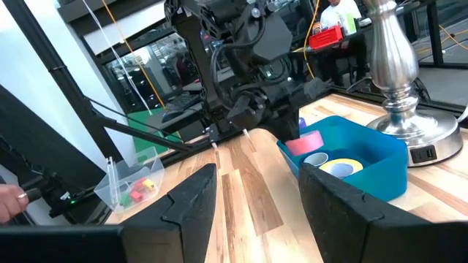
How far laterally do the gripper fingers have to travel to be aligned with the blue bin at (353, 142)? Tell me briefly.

About 19.1 centimeters to the right.

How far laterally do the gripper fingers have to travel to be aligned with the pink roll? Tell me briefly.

About 9.5 centimeters to the right.

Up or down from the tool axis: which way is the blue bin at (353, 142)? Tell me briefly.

You'd move down.

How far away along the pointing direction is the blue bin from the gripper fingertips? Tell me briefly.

Around 29.3 centimeters to go.

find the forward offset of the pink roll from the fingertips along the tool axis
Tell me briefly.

26.9 centimeters more.

